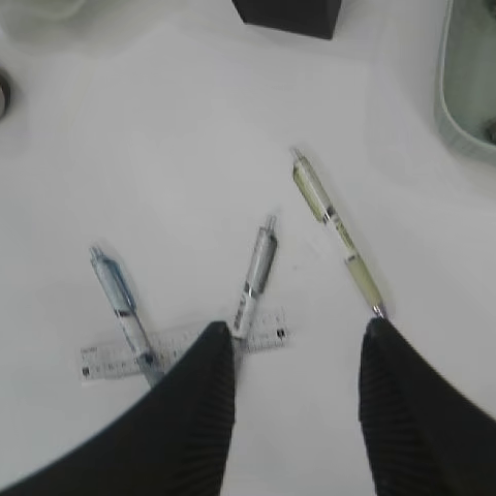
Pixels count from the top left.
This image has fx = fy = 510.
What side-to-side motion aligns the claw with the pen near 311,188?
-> right by 1.8 cm
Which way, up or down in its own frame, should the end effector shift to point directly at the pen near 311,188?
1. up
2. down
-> 2
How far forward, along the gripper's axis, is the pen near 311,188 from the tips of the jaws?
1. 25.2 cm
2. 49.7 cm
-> 1
